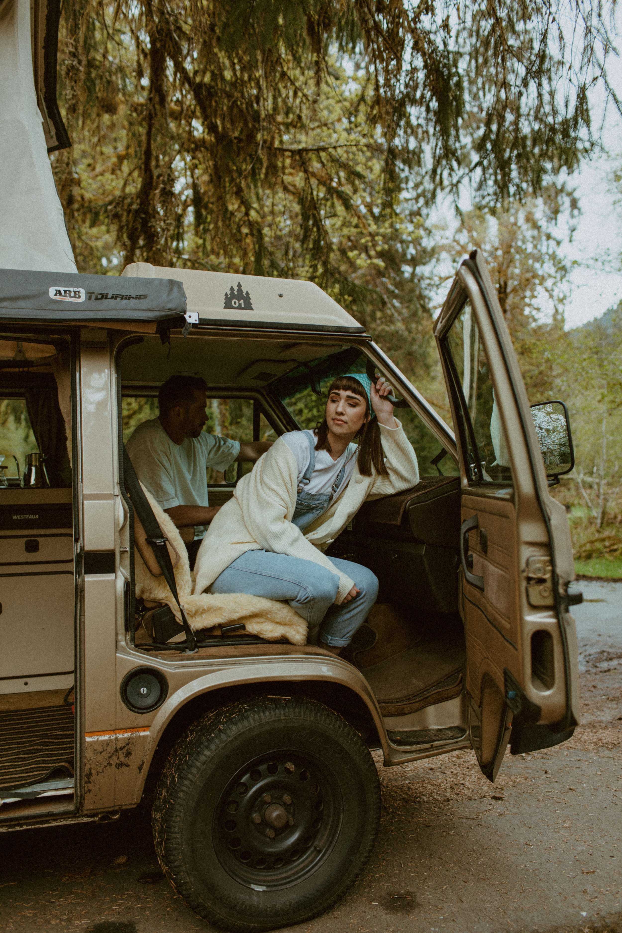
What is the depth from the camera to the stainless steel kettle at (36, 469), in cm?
402.7
